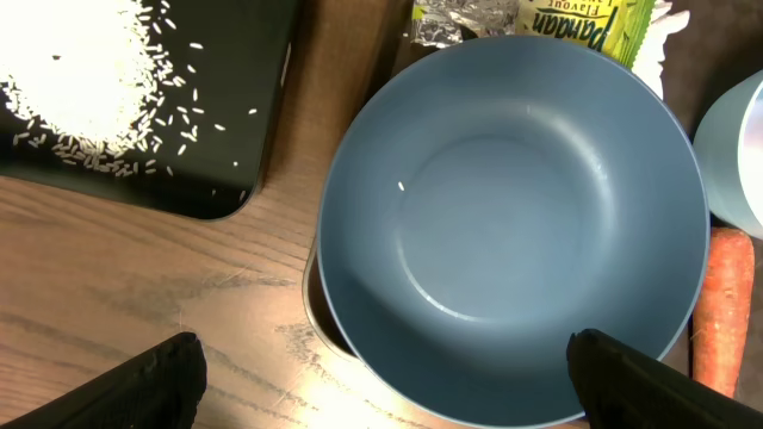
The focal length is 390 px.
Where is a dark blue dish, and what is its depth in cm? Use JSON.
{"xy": [513, 215], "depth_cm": 24.2}
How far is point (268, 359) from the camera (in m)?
0.245
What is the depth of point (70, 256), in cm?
23.8
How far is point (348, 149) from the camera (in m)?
0.194
